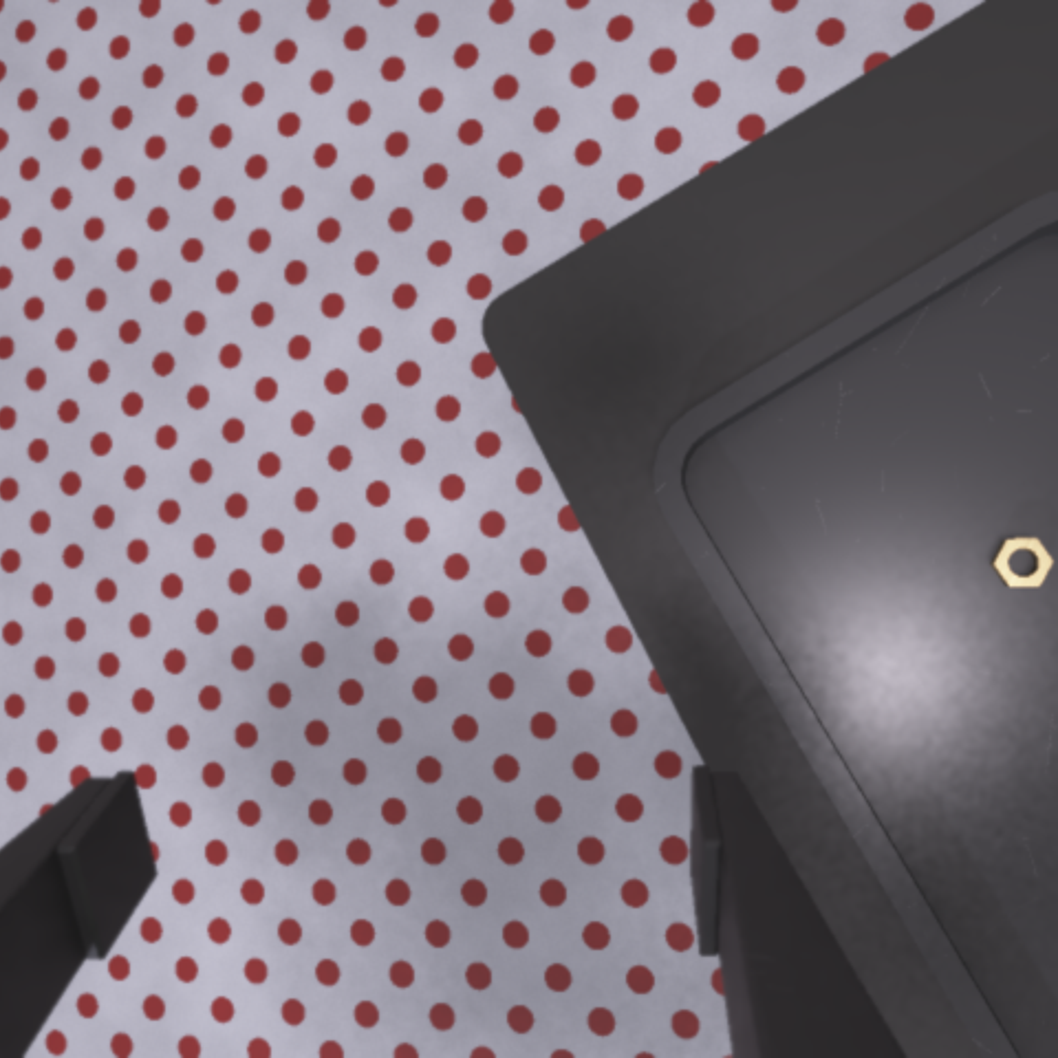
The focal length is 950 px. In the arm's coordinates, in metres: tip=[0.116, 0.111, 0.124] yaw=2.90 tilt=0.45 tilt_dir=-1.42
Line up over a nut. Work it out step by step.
Nut: pixel (1032, 574)
Going straight down, the gripper lands at: (631, 676)
Offset right in the image: about 0.113 m
Offset up in the image: about 0.030 m
Image right, in the arm's axes = (cos(yaw), sin(yaw)) = (cos(2.90), sin(2.90)) = (-0.971, 0.239)
Image up, in the arm's axes = (-sin(yaw), cos(yaw)) = (-0.239, -0.971)
Move = offset right * image right + offset up * image up = 0.113 * (-0.971, 0.239) + 0.030 * (-0.239, -0.971) = (-0.117, -0.002) m
Target = tip + move = (0.116, 0.111) + (-0.117, -0.002) = (-0.001, 0.109) m
Distance to move = sqrt((-0.117)^2 + (-0.002)^2) = 0.117 m
Lined up before the move (within 0.02 m)? 0.117 >= 0.02, so no
